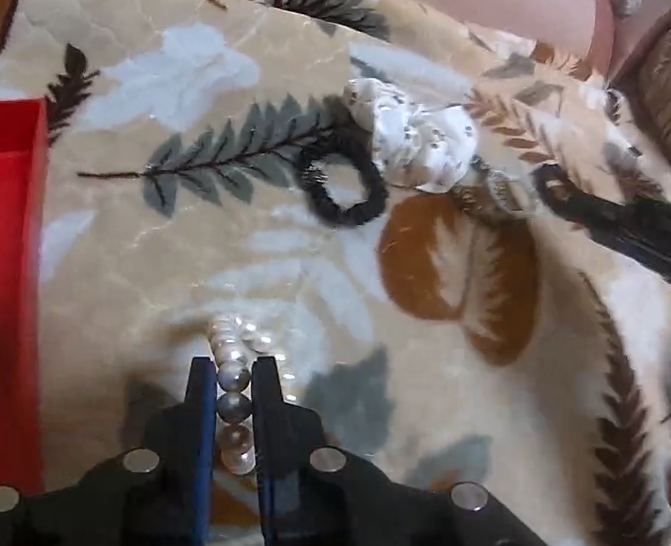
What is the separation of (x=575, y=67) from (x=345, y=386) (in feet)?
1.978

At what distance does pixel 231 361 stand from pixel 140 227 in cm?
10.3

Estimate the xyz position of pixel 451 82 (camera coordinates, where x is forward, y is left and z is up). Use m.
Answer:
(0.384, -0.112, 0.169)

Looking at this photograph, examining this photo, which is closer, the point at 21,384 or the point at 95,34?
the point at 21,384

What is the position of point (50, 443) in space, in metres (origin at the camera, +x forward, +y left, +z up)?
(0.132, 0.099, -0.064)

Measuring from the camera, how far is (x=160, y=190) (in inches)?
8.33

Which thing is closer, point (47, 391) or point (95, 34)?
point (47, 391)

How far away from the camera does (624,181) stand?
42.8 centimetres

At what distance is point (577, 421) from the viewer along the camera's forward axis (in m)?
0.238

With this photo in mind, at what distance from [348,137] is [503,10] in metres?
0.384

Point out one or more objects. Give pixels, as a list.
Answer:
- pearl bracelet (232, 394)

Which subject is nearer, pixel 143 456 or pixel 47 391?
pixel 143 456

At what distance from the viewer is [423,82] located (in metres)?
0.363

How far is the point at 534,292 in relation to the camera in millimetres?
282

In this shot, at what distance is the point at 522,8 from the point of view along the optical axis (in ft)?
1.598

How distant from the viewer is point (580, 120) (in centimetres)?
48.4

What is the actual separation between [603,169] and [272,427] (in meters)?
0.478

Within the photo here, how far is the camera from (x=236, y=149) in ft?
0.806
